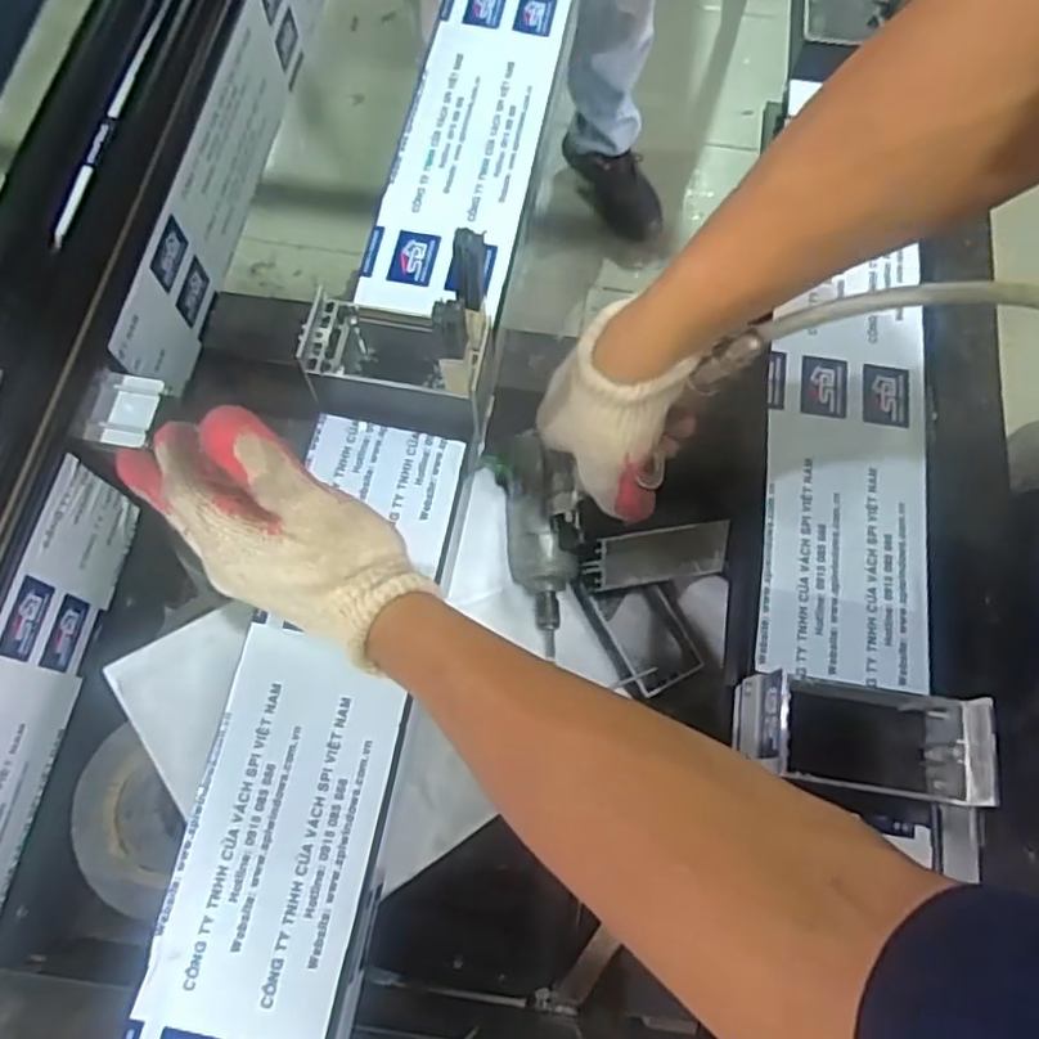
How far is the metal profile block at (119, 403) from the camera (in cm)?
45.5
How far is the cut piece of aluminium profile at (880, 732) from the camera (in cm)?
40.9
